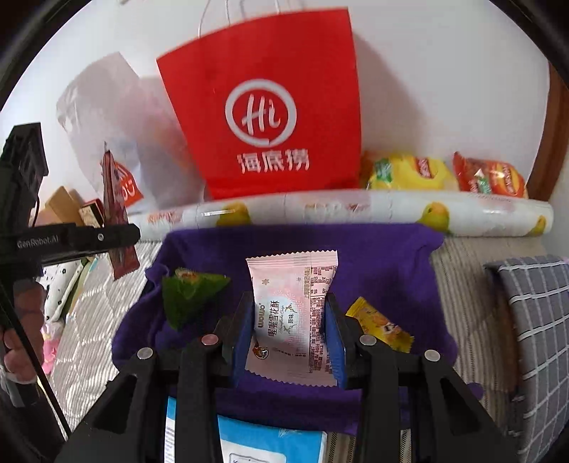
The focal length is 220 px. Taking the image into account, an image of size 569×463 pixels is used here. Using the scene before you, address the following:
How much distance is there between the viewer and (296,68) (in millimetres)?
169

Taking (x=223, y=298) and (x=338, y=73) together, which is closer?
(x=338, y=73)

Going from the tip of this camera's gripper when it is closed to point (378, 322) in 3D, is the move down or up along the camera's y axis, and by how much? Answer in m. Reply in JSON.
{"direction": "down", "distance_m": 0.024}

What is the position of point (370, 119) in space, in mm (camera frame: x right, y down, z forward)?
(131, -197, 295)

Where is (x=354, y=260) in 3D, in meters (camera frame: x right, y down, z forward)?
(0.073, 0.021, 0.238)

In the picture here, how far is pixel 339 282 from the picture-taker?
227 millimetres

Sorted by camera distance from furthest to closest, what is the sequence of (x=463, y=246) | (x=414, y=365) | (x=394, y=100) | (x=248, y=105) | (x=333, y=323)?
1. (x=394, y=100)
2. (x=463, y=246)
3. (x=248, y=105)
4. (x=333, y=323)
5. (x=414, y=365)

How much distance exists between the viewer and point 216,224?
272mm

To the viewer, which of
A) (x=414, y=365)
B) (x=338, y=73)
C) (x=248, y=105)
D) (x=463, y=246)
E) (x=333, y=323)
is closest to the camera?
(x=414, y=365)

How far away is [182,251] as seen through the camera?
284 millimetres

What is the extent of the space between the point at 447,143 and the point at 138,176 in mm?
517

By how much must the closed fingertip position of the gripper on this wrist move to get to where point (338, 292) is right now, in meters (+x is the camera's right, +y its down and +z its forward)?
(0.050, 0.015, 0.091)

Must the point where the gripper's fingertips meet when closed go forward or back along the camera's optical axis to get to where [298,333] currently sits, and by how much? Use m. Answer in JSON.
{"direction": "back", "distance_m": 0.026}

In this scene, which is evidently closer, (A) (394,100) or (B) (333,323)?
(B) (333,323)

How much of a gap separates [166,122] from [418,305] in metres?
0.412

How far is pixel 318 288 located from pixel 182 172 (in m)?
0.296

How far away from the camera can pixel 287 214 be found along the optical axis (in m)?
0.251

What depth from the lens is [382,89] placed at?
252 millimetres

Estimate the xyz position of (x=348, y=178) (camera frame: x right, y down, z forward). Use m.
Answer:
(0.076, -0.081, 0.263)

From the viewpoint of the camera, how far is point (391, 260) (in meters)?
0.221

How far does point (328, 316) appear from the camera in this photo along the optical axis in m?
0.102

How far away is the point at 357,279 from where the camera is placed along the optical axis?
0.226m

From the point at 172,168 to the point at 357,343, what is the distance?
0.333m

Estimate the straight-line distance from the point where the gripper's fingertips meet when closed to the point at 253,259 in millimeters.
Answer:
34

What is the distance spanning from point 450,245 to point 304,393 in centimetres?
25.2

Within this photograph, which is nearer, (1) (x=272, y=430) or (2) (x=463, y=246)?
(1) (x=272, y=430)

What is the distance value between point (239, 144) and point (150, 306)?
22.7cm
